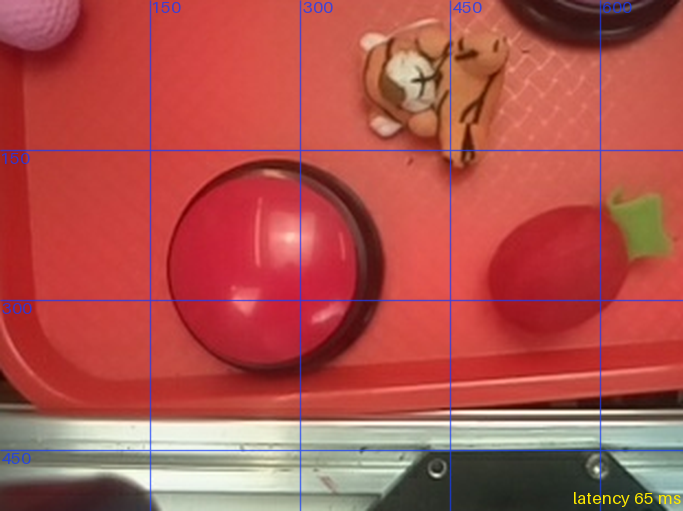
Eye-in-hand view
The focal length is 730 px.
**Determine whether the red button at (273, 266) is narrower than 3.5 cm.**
no

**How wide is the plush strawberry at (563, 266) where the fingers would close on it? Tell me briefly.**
About 4.2 cm.

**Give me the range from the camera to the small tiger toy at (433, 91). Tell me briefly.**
Around 27.5 cm.

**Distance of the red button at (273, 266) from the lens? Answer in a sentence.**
It's about 26.7 cm away.

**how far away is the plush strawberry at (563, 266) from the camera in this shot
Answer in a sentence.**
The plush strawberry at (563, 266) sits about 26.4 cm away.

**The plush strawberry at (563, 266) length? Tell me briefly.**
close to 7.1 cm

